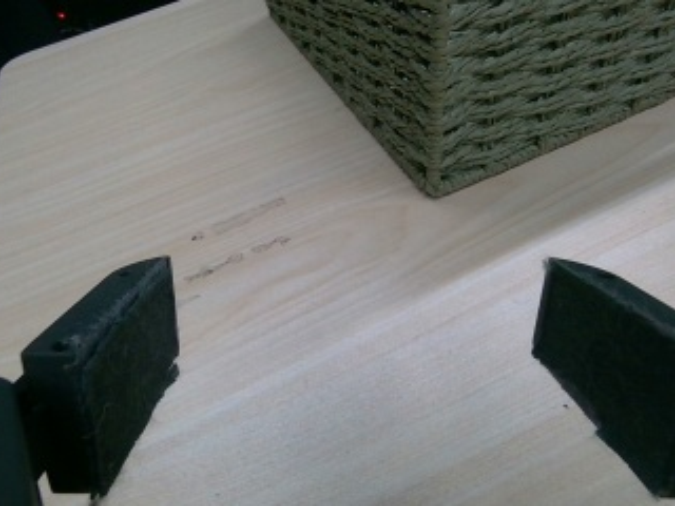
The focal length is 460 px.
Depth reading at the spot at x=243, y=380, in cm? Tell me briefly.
The spot at x=243, y=380 sits 17.9 cm from the camera.
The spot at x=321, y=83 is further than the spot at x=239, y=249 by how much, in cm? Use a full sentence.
Taking the spot at x=239, y=249 as the reference, the spot at x=321, y=83 is farther away by 8.0 cm.
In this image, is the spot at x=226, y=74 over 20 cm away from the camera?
Yep.
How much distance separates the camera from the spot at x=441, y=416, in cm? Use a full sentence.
Looking through the camera, the spot at x=441, y=416 is about 16.1 cm away.
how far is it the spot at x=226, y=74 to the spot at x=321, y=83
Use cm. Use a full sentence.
The distance from the spot at x=226, y=74 to the spot at x=321, y=83 is 7.5 cm.
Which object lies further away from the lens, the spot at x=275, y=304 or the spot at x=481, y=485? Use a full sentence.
Of the spot at x=275, y=304 and the spot at x=481, y=485, the more distant from the viewpoint is the spot at x=275, y=304.
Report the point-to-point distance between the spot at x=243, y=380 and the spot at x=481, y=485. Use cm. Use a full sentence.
The vector from the spot at x=243, y=380 to the spot at x=481, y=485 has a length of 9.2 cm.
